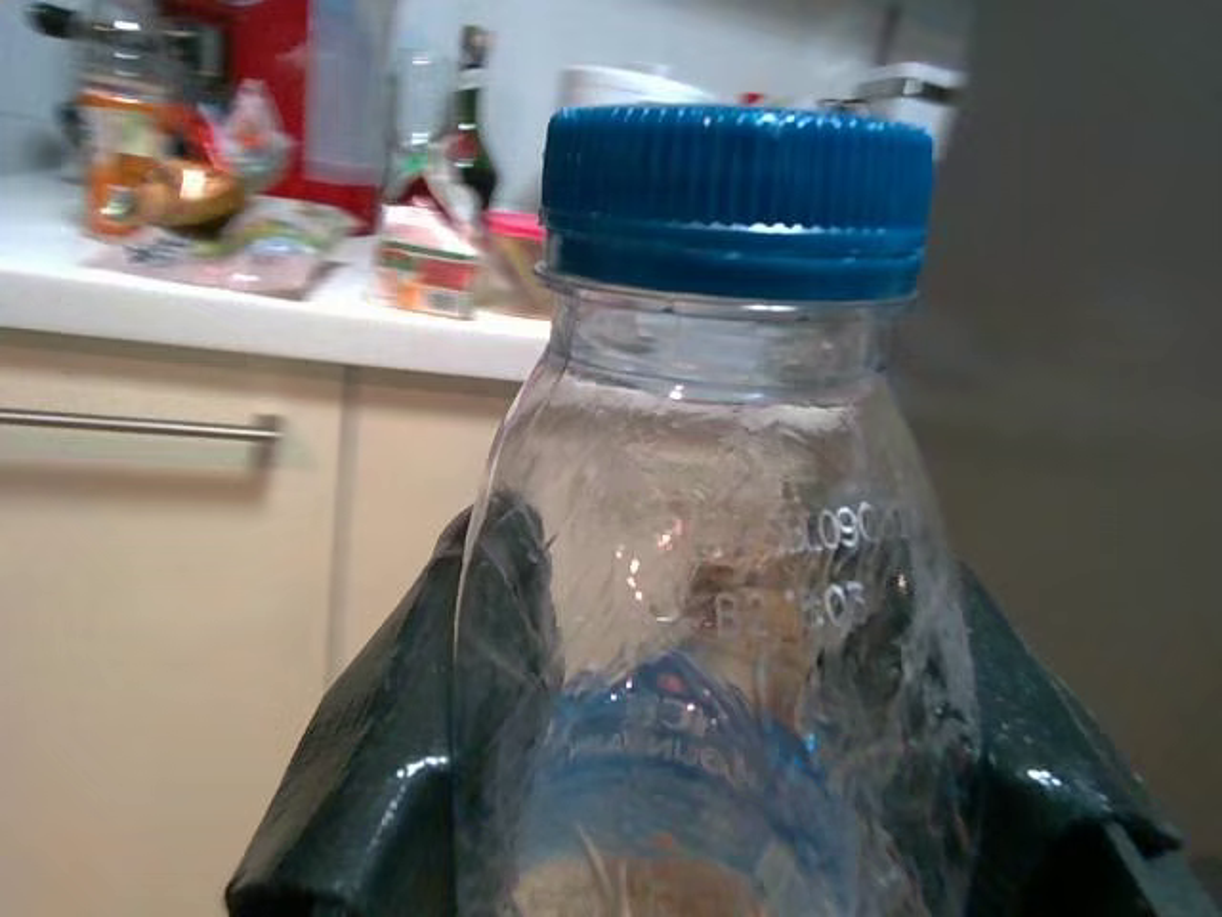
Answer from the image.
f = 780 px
Q1. What's the z-distance of the blue cap located at [736, 201] from the camera?
A1. ~6.1 centimeters

Q2. What is the real-world size of the blue cap located at [736, 201] at its longest?
A2. ~3.3 centimeters

Q3. I need the width of the blue cap located at [736, 201].
A3. ~1.5 centimeters

